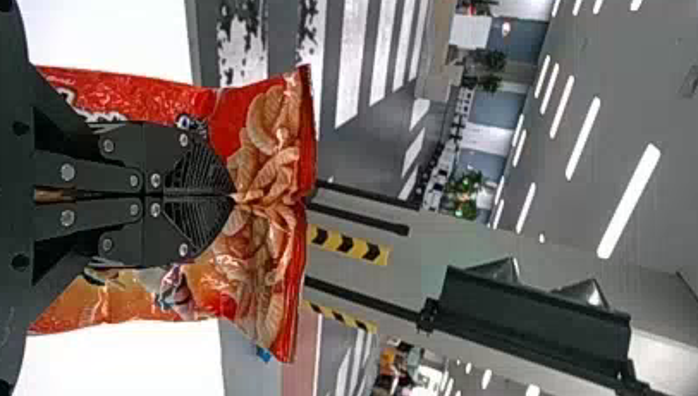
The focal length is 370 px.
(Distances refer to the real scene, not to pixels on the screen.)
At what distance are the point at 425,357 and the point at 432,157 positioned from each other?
6300 millimetres

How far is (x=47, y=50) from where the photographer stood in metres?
0.347

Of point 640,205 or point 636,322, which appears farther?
point 640,205

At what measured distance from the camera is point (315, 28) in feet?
7.896

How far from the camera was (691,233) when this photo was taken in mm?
2566

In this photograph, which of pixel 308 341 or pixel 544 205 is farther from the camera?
pixel 544 205

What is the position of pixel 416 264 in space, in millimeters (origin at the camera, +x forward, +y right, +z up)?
(2496, 452, -441)

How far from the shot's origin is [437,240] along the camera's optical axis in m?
2.768

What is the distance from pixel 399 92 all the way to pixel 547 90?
20.759 ft

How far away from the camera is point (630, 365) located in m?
1.439

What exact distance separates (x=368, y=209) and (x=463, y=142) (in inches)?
457.33

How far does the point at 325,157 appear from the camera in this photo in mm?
3160

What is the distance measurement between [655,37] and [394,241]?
3.816 m

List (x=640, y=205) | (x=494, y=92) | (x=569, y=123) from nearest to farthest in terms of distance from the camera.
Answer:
1. (x=640, y=205)
2. (x=569, y=123)
3. (x=494, y=92)

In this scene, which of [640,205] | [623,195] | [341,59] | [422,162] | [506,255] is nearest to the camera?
[506,255]

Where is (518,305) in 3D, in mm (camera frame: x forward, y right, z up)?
(1542, 698, -444)

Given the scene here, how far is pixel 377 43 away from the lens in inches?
146.06

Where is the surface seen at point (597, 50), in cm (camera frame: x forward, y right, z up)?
(598.0, 401.1, 238.1)

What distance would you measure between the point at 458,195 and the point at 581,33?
15.186ft

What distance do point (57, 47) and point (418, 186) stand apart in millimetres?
9307

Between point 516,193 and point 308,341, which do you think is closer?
point 308,341

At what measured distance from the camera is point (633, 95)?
4.151m

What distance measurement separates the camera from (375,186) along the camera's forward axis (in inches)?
206.12
